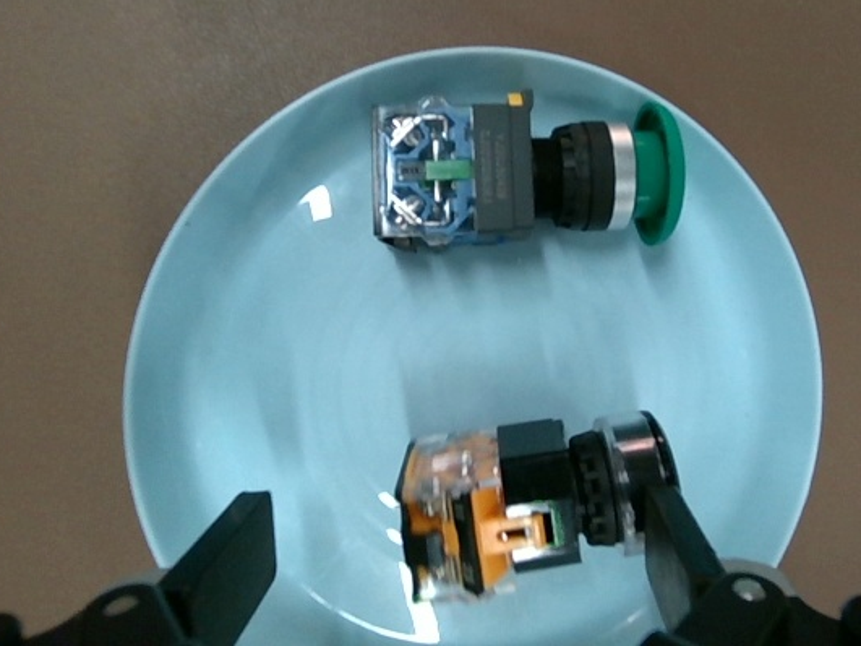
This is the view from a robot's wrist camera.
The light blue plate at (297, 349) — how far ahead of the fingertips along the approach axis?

The forward distance from the fingertips along the approach axis to the light blue plate at (297, 349) is 14 mm.

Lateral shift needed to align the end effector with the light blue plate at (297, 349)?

The left/right gap between the gripper fingers and the light blue plate at (297, 349) measures 47 mm to the left.

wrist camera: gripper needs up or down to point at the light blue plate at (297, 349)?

To point straight at the light blue plate at (297, 349), the robot's hand shifts in its camera picture up.

